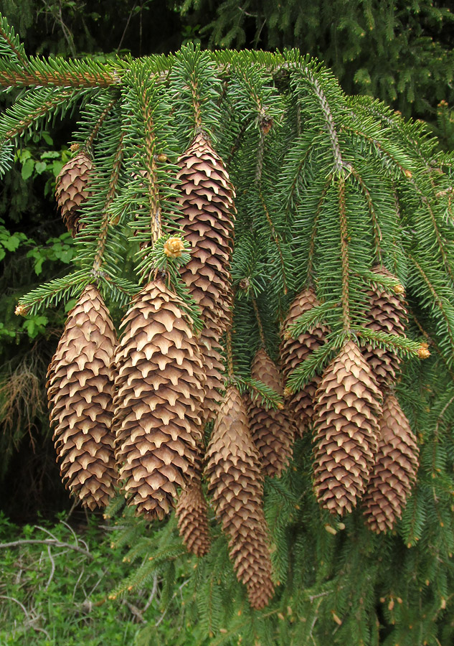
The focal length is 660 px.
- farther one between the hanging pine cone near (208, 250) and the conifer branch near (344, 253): the conifer branch
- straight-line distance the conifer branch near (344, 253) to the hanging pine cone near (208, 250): 9.9 cm
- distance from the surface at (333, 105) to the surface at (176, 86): 9.6 cm
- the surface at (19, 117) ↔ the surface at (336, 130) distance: 17.8 cm
